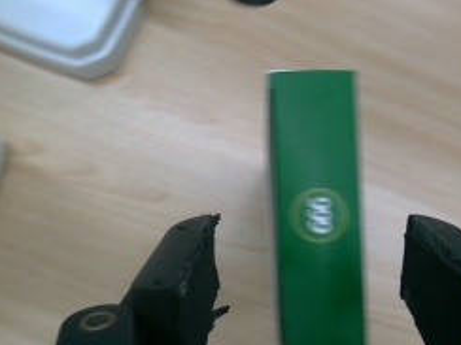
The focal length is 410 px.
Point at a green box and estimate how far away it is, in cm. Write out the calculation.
Position in the image: (312, 95)
Edge pixels: (274, 221), (359, 217)
Size in pixels = sqrt((359 - 274)^2 + (221 - 217)^2) = 85 px
Physical size: about 2.6 cm
Distance from the camera = focal length * physical size / size in pixels = 410 * 2.6 / 85 = 12.5 cm
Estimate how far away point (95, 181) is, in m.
0.261
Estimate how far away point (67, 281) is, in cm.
25.7
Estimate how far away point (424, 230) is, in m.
0.093
